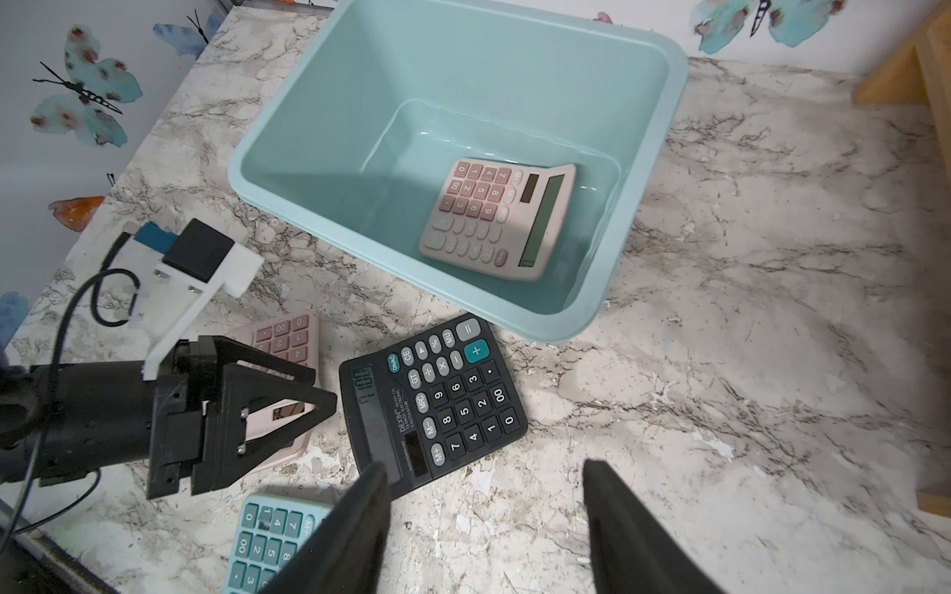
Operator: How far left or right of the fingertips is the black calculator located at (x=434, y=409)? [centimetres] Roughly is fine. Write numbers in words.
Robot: left: four centimetres
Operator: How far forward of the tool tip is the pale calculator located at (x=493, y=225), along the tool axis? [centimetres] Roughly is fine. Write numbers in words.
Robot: twenty-seven centimetres
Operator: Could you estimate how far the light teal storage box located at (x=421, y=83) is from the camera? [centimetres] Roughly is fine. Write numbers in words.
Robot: thirty-five centimetres
